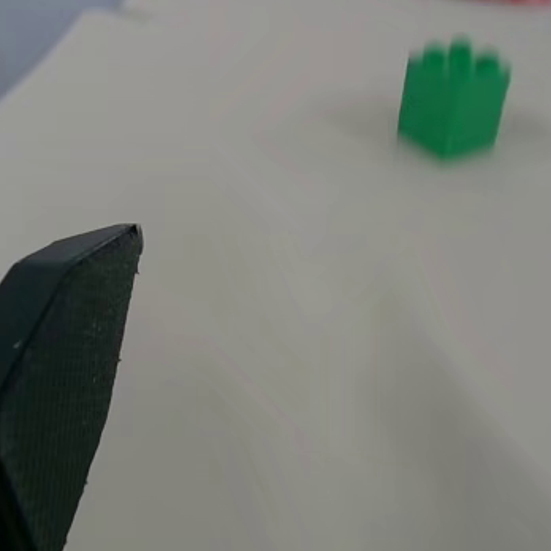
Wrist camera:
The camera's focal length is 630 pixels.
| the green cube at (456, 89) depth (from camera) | 240 millimeters |
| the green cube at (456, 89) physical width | 41 millimeters |
